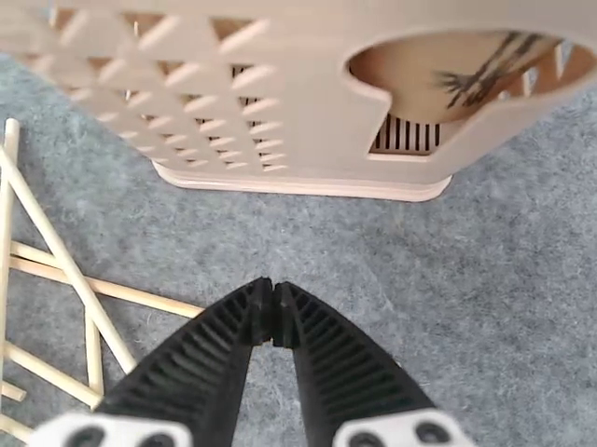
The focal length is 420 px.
Of the point at (296, 229) and the point at (204, 428), the more distant from the viewpoint is the point at (296, 229).
The photo places the point at (493, 61) at a depth of 8.9 cm.
The z-distance from the camera to the point at (319, 178) is 18.1 cm.
The point at (54, 166) sits 20.3 cm from the camera.
Comparing the point at (23, 60) with the point at (257, 217), the nearer to the camera is the point at (23, 60).
The estimated distance from the point at (204, 428) to the point at (493, 61) is 9.2 cm.
